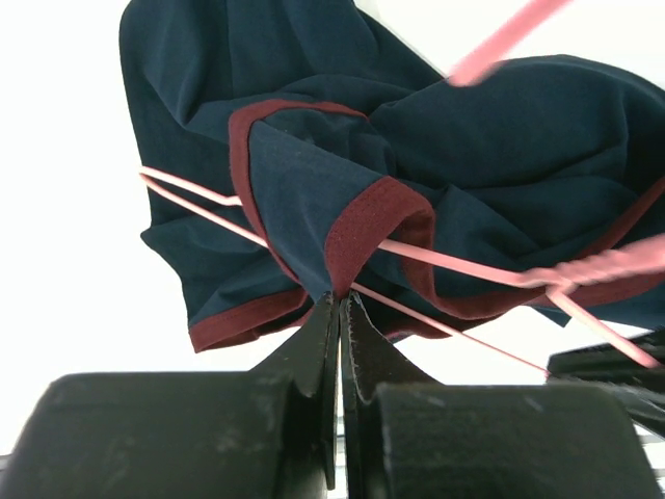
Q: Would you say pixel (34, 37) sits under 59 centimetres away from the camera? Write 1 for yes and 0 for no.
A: 1
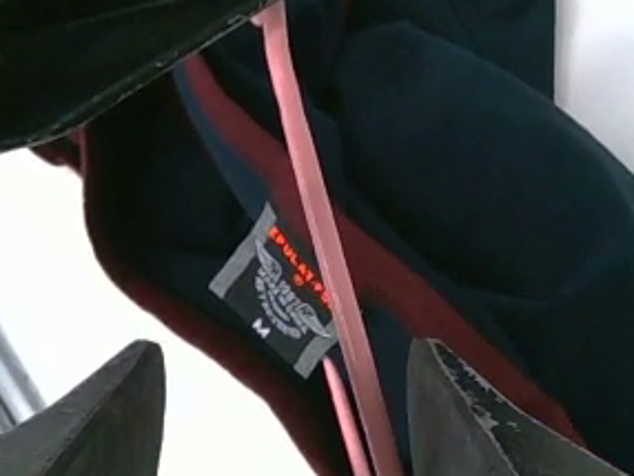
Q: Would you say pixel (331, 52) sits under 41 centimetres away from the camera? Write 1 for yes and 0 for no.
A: 1
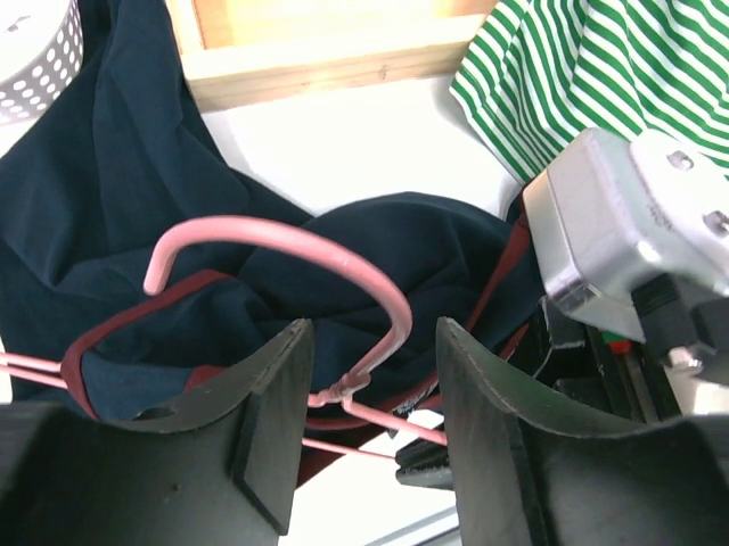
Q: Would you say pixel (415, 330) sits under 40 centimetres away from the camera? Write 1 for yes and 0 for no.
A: 1
